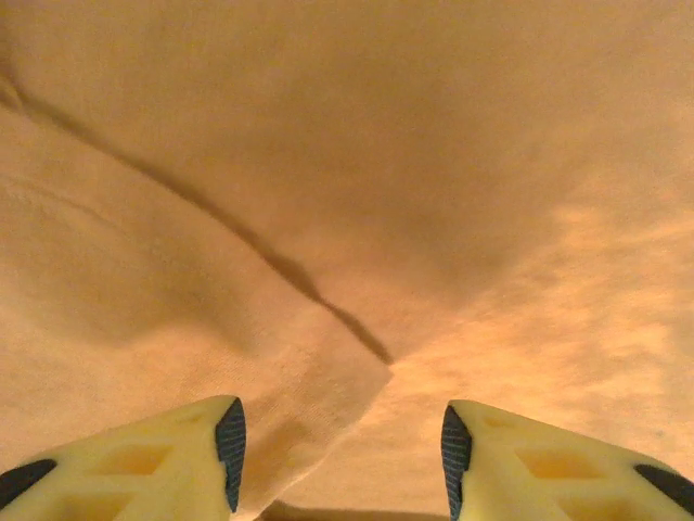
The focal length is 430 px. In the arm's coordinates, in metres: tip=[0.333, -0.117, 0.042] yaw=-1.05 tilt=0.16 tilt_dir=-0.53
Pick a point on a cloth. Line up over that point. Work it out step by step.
Cloth: pixel (439, 190)
Spot straight below the gripper: (329, 353)
Error right in the image ~ 0.027 m
Error up in the image ~ 0.045 m
Image right, in the arm's axes = (cos(yaw), sin(yaw)) = (cos(-1.05), sin(-1.05)) = (0.498, -0.867)
Image up, in the arm's axes = (-sin(yaw), cos(yaw)) = (0.867, 0.498)
Move = error right * image right + error up * image up = 0.027 * (0.498, -0.867) + 0.045 * (0.867, 0.498) = (0.052, -0.001) m
Target = tip + move = (0.333, -0.117) + (0.052, -0.001) = (0.385, -0.118) m
Distance to move = sqrt(0.052**2 + (-0.001)**2) = 0.052 m
Already lined up (within 0.02 m)? 0.052 >= 0.02, so no
